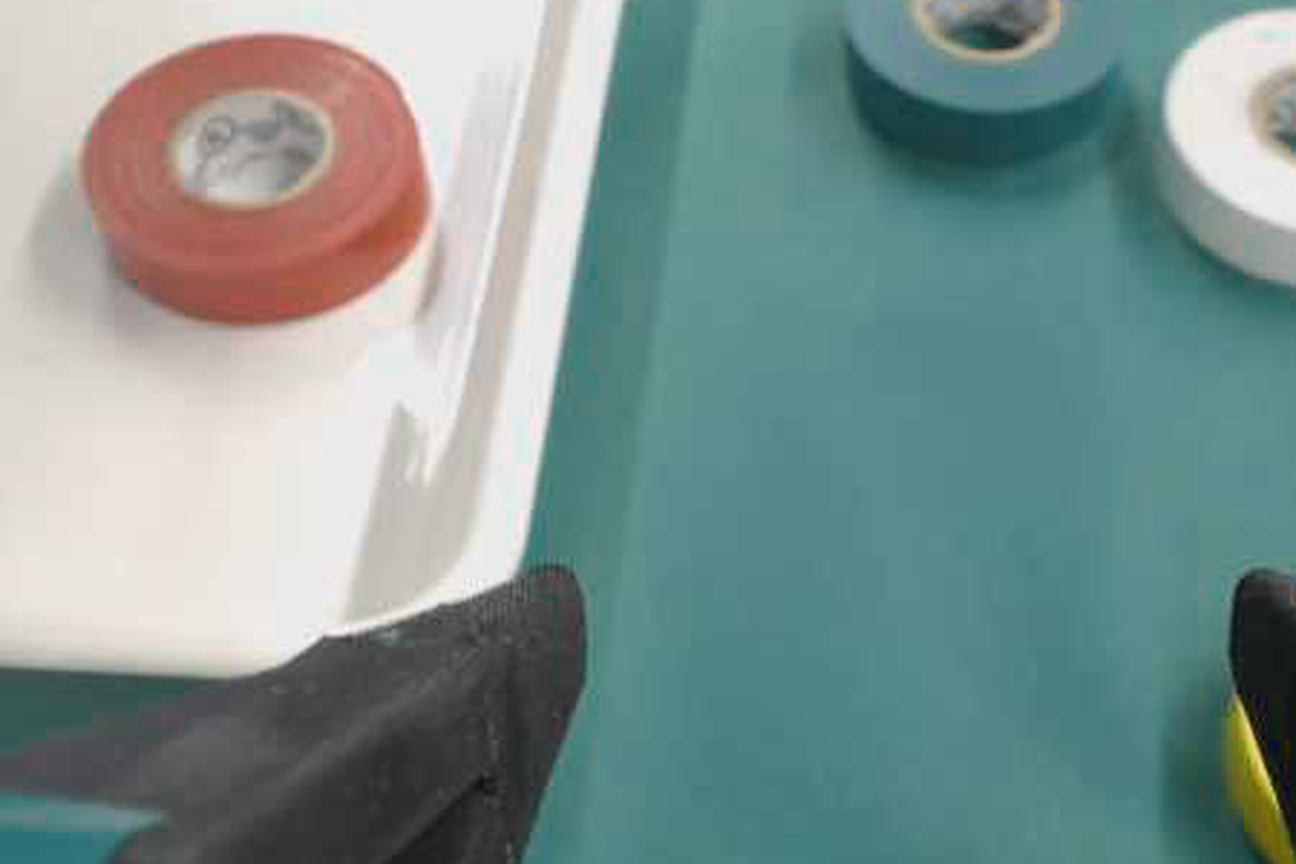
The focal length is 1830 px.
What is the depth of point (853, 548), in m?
0.39
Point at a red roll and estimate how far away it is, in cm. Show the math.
Location: (252, 168)
Edge pixels: (97, 219), (415, 140)
Size in pixels = √((415 − 97)² + (219 − 140)²) = 328 px
True size ≈ 7.1 cm
Distance = focal length × true size ÷ size in pixels = 1830 × 7.1 ÷ 328 = 39.6 cm
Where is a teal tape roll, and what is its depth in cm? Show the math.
Location: (983, 24)
Edge pixels: (848, 40), (1118, 40)
Size in pixels = 1118 − 848 = 270 px
True size ≈ 6.7 cm
Distance = focal length × true size ÷ size in pixels = 1830 × 6.7 ÷ 270 = 45.4 cm
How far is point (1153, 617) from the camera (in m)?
0.38
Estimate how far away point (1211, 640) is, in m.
0.38
